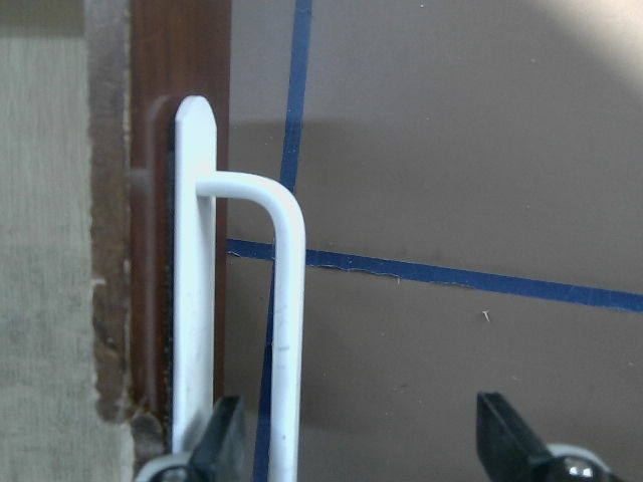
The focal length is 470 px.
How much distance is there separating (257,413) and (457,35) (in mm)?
250

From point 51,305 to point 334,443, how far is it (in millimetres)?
182

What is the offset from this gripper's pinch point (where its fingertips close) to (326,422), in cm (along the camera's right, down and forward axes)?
(-1.0, 5.1, 12.3)

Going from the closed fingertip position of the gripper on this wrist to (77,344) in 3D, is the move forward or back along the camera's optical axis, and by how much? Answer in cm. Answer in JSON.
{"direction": "forward", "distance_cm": 1.9}

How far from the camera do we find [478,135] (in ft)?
0.835

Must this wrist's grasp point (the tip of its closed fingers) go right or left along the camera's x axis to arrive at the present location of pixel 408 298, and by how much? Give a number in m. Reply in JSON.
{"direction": "right", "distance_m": 0.037}

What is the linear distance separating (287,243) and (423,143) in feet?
0.513

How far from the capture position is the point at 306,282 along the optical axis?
11.01 inches

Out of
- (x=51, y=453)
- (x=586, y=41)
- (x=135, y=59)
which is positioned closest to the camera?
(x=135, y=59)

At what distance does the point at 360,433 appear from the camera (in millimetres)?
280

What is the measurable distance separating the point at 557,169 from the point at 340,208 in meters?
0.119

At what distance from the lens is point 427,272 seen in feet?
0.870

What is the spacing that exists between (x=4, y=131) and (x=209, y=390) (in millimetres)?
122

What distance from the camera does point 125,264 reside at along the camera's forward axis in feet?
0.342

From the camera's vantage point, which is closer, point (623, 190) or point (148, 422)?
point (148, 422)

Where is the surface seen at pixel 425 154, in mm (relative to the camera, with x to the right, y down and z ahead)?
(57, -50, 261)

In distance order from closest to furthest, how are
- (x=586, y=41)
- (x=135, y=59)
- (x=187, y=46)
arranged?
(x=135, y=59) < (x=187, y=46) < (x=586, y=41)

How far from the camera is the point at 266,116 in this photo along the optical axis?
0.277 m

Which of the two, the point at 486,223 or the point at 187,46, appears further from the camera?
the point at 486,223

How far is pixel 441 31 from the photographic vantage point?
0.834ft

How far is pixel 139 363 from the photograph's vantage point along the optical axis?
11.1cm

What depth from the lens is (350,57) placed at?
10.42 inches

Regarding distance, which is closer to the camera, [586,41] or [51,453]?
[51,453]

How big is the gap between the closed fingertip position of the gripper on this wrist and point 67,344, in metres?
0.114

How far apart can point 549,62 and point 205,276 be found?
0.705ft

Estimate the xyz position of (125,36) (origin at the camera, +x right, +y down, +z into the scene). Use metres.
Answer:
(-0.042, -0.044, 0.099)

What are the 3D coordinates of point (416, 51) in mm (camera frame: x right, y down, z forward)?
(52, -106, 258)
